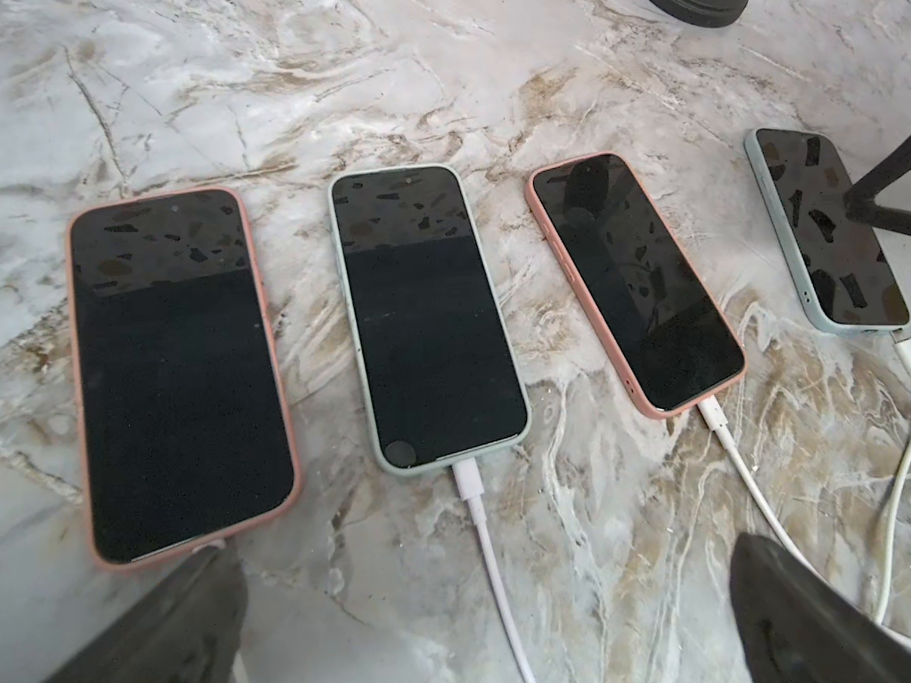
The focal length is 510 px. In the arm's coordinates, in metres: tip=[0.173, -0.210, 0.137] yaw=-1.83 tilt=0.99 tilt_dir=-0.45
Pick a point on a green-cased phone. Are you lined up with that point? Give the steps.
Green-cased phone: pixel (429, 316)
Spot straight below the gripper: (398, 571)
Gap right in the image ≈ 0.005 m
Gap up in the image ≈ 0.101 m
Image right, in the arm's axes = (cos(yaw), sin(yaw)) = (cos(-1.83), sin(-1.83)) = (-0.256, -0.967)
Image up, in the arm's axes = (-sin(yaw), cos(yaw)) = (0.967, -0.256)
Move = gap right · image right + gap up · image up = 0.005 · (-0.256, -0.967) + 0.101 · (0.967, -0.256) = (0.096, -0.031) m
Goal = tip + move = (0.173, -0.210) + (0.096, -0.031) = (0.269, -0.241) m
Distance to move = √(0.096² + (-0.031)²) = 0.101 m
Lined up (within 0.02 m)? 0.101 ≥ 0.02, so no
